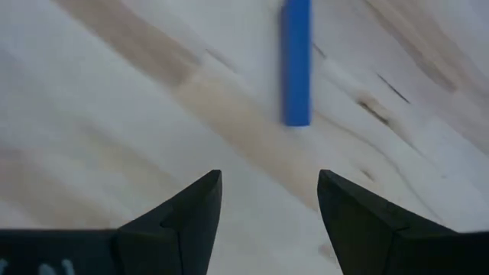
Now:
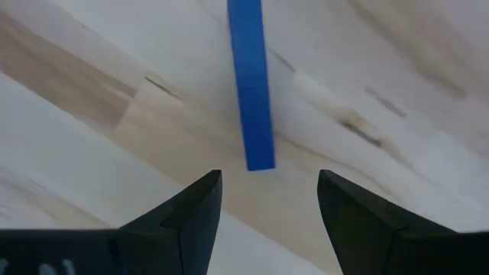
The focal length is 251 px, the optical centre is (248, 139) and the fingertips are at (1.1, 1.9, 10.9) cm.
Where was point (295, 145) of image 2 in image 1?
[320, 116]
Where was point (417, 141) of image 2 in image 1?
[418, 124]
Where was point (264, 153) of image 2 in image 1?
[300, 113]
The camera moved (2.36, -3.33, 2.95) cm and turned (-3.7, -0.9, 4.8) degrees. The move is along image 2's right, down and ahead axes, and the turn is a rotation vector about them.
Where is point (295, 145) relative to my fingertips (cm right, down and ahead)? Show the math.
In image 1: (320, 116)
Lens distortion: small
Corrected for the turn = (320, 116) rotated by (3.7, 0.9, -4.8) degrees = (322, 93)
Parallax in y = 93 - 145 = -52 px
Pixels from centre = 93 - 139 = -46 px
Depth = (focal length · move down - pixels from centre · move ahead) / parallax = (251 · (-3.33) - (-46) · 2.95) / (-52) = (-835.83 - (-135.7)) / (-52) = -700.13 / (-52) = 13.5 cm
Right of the camera = (x - centre x) · depth / focal length = (295 - 248) · 13.5 / 251 = 2.5 cm
Down from the camera = (y - centre y) · depth / focal length = (145 - 139) · 13.5 / 251 = 0.3 cm
From the fingertips = (right, down, depth) - fingertips = (2.5, 0.3, 13.5) - (1.1, 1.9, 10.9) = (1.4, -1.6, 2.6) cm
If I closed now, would that point be between the fingertips? no
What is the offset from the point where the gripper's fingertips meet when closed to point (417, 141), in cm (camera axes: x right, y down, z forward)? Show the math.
In image 1: (418, 124)
Lens distortion: small
Corrected for the turn = (418, 124) rotated by (3.7, 0.9, -4.8) degrees = (423, 93)
Parallax in y = 93 - 141 = -48 px
Pixels from centre = 93 - 139 = -46 px
Depth = (focal length · move down - pixels from centre · move ahead) / parallax = (251 · (-3.33) - (-46) · 2.95) / (-48) = (-835.83 - (-135.7)) / (-48) = -700.13 / (-48) = 14.6 cm
Right of the camera = (x - centre x) · depth / focal length = (417 - 248) · 14.6 / 251 = 9.8 cm
Down from the camera = (y - centre y) · depth / focal length = (141 - 139) · 14.6 / 251 = 0.1 cm
From the fingertips = (right, down, depth) - fingertips = (9.8, 0.1, 14.6) - (1.1, 1.9, 10.9) = (8.7, -1.8, 3.7) cm
If I closed now, would that point be between the fingertips? no
